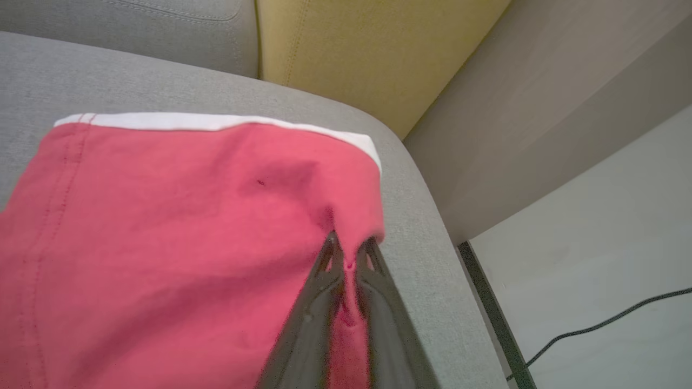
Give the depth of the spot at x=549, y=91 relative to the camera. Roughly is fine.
36 cm.
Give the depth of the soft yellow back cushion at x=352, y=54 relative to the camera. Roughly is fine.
38 cm.
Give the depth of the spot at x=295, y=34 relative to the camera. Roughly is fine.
37 cm.
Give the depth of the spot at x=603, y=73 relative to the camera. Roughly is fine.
31 cm.
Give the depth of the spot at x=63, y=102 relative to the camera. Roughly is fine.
18 cm.
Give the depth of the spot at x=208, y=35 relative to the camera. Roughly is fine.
37 cm.
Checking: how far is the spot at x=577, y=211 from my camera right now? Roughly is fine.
The depth is 50 cm.
